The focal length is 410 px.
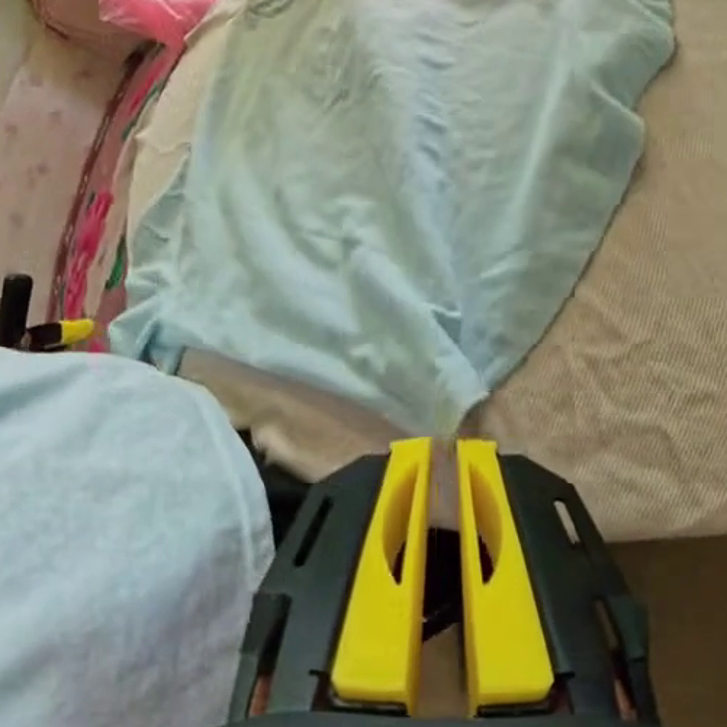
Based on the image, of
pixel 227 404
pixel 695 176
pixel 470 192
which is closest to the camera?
pixel 695 176

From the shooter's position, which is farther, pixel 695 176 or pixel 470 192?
pixel 470 192

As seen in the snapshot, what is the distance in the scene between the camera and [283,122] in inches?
15.11

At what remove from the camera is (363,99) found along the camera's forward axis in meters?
0.318

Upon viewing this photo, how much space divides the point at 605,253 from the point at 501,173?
0.082 m

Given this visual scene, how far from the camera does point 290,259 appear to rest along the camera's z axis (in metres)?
0.340

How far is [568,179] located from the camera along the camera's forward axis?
203 mm

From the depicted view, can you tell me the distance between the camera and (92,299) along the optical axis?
1.188 m

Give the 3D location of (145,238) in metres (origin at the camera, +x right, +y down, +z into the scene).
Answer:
(-0.334, -0.200, 0.581)

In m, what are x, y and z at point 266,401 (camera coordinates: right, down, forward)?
(-0.082, 0.030, 0.339)

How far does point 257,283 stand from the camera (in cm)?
36.7

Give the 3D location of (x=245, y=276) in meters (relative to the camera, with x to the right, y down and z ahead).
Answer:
(-0.111, -0.084, 0.381)

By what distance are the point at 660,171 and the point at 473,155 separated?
4.50 inches

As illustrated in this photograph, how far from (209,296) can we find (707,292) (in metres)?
0.423

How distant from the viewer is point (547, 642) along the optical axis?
0.052m

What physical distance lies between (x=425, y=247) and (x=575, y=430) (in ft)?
0.474

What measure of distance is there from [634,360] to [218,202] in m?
0.428

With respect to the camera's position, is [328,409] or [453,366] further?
[328,409]

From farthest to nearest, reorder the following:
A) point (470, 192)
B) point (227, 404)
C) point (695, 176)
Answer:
point (227, 404)
point (470, 192)
point (695, 176)

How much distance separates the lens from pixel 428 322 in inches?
9.55

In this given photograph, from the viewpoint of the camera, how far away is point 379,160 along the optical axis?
11.47 inches

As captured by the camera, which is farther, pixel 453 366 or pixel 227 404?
pixel 227 404

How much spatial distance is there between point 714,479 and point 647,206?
0.146m
